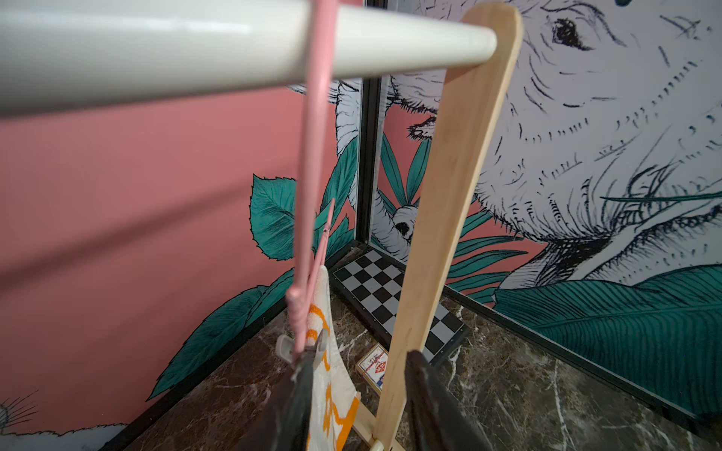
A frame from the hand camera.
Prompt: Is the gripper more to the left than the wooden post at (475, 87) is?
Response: Yep.

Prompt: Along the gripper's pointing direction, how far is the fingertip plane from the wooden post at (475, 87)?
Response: I'd say 2.7 in.

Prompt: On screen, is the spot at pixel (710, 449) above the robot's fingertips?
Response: Nope.

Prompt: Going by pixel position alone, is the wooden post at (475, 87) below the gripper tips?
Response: Nope.

